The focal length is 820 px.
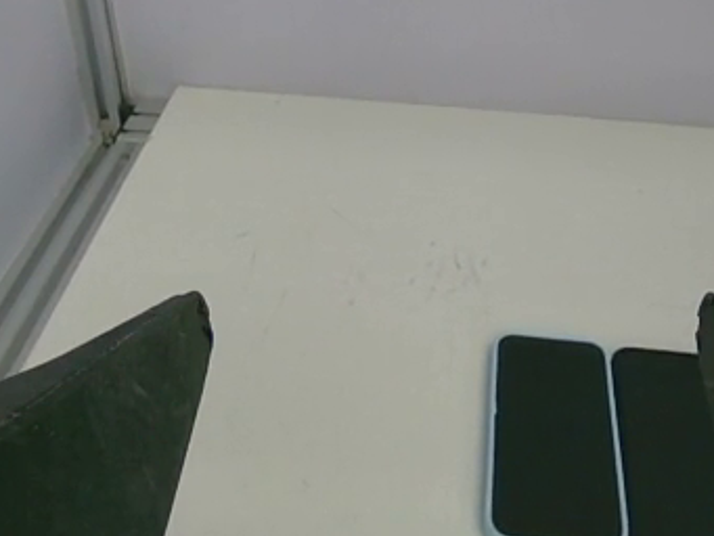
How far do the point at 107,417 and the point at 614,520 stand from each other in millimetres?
373

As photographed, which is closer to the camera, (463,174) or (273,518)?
(273,518)

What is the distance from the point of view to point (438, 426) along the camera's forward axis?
48.8 cm

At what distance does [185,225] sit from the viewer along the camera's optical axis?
2.077 ft

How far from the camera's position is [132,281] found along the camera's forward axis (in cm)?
58.7

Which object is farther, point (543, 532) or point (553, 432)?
point (553, 432)

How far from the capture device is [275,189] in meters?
0.665

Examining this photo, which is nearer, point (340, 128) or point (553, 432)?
point (553, 432)

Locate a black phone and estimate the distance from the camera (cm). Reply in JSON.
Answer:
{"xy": [683, 488], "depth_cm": 44.0}

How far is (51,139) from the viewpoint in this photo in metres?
0.713

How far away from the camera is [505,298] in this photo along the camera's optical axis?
57.0 cm

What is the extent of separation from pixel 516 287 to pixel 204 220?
0.783 feet

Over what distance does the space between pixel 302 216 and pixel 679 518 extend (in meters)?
0.346

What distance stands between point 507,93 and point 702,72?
0.182 meters

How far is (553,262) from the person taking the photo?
1.958 feet

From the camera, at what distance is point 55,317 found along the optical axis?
22.12 inches

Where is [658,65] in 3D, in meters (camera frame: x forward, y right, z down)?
(0.719, 0.277, -0.186)

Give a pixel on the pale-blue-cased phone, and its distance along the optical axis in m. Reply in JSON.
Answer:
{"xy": [553, 442], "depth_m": 0.466}

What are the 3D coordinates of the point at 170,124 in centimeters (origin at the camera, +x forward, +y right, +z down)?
(73.8, -16.1, -12.6)
